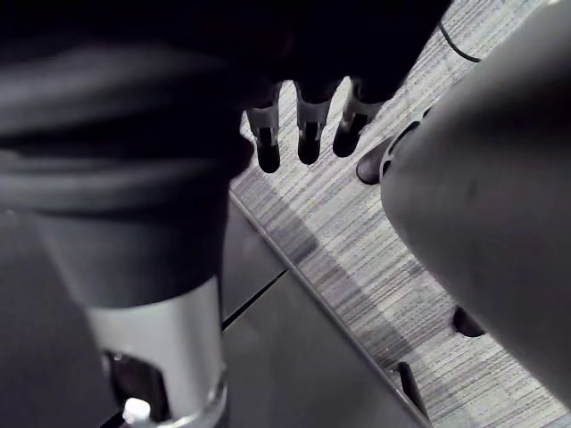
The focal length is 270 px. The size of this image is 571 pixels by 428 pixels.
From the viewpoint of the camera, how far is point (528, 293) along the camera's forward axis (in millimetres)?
103

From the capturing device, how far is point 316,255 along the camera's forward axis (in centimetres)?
62.6

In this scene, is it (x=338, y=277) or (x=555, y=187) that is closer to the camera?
(x=555, y=187)

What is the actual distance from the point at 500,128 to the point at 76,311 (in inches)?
8.07

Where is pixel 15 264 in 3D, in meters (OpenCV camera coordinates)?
(-0.111, 0.017, 0.113)

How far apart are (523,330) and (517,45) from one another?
0.13 m

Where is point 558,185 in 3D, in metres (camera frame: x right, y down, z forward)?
(0.100, -0.014, 0.092)

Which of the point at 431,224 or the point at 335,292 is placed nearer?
the point at 431,224

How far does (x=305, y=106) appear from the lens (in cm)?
12.4

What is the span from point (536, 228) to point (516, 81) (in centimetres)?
6.8

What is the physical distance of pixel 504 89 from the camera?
122 mm

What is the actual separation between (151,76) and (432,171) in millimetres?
172

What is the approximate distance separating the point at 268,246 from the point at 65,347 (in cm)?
26.1

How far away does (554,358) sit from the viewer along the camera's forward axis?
0.10 m

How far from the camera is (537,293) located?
0.10 meters

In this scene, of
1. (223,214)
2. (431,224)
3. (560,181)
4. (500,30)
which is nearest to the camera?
(223,214)

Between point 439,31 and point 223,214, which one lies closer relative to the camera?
point 223,214

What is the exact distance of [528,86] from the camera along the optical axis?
110 mm

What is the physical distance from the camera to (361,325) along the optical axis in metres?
0.61

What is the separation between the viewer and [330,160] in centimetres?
59.9

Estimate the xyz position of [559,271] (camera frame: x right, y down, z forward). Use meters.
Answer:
(0.099, 0.017, 0.091)

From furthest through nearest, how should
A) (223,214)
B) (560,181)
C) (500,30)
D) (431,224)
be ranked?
(500,30), (431,224), (560,181), (223,214)

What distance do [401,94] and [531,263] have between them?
548 millimetres
